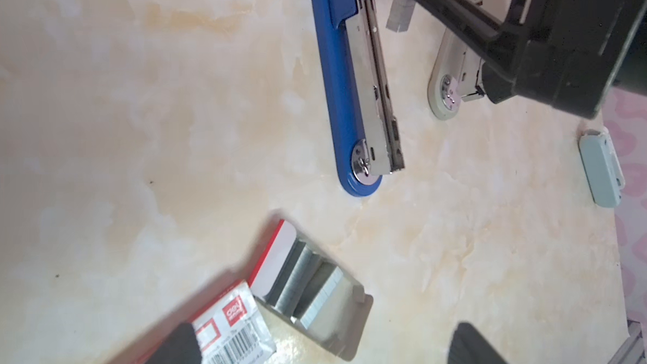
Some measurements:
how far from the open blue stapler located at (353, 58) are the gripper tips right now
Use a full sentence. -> The open blue stapler located at (353, 58) sits 6.6 in from the gripper's fingertips.
